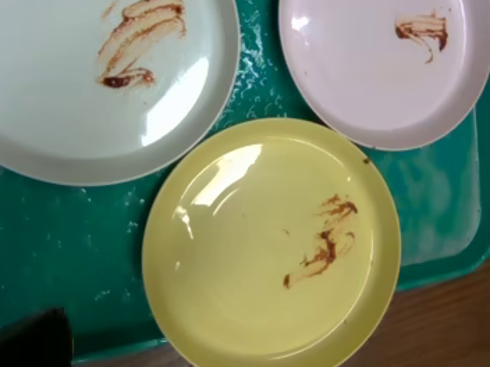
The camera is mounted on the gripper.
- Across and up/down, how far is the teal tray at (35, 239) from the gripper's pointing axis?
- 15.9 cm to the left, 9.2 cm down.
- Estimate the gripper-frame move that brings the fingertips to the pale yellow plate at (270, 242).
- 1.3 cm to the left, 11.7 cm down, 19.7 cm forward.
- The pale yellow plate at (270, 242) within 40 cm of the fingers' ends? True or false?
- True.
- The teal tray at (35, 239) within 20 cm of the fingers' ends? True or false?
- False.
